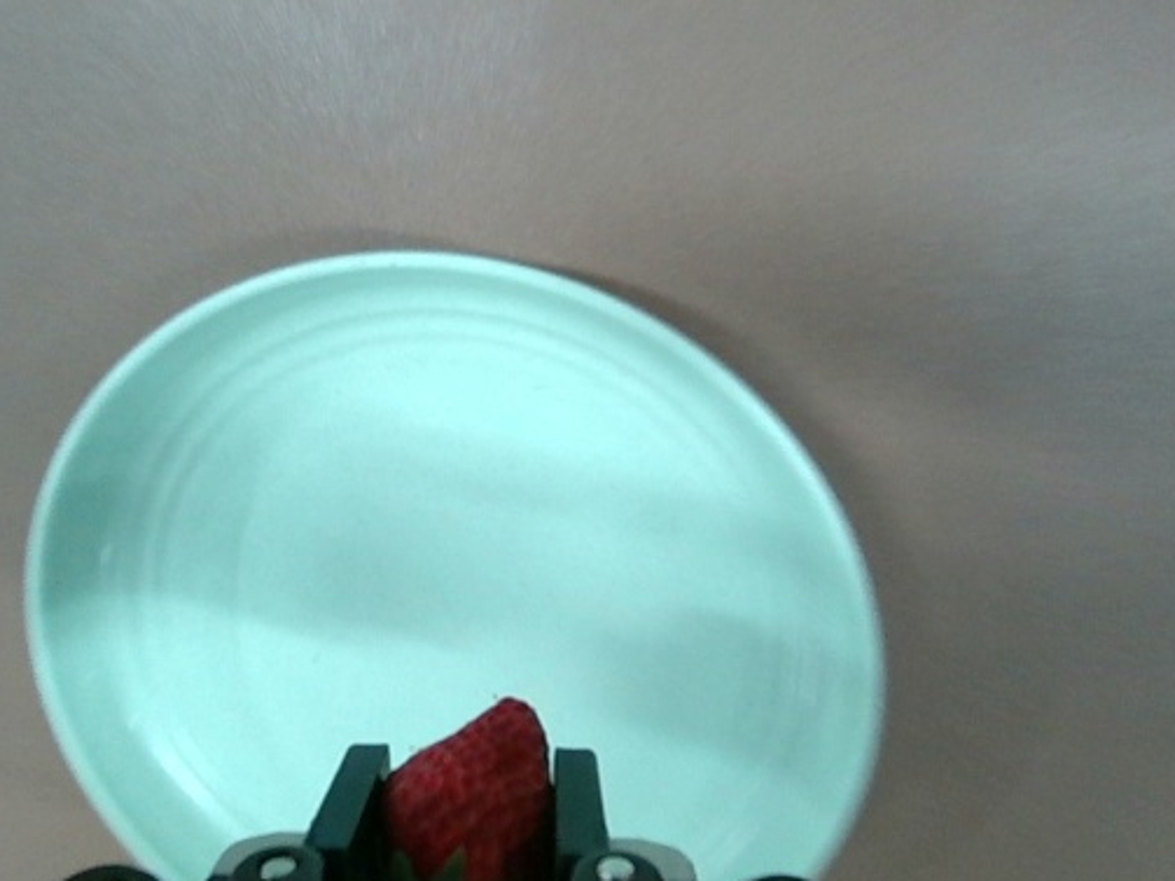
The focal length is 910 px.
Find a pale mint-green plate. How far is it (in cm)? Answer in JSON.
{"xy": [395, 491], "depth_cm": 21.9}
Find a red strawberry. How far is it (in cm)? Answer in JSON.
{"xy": [468, 807], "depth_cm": 14.3}
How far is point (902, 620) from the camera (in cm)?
21.5
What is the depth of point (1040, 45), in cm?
17.2
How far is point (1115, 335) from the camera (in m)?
0.19
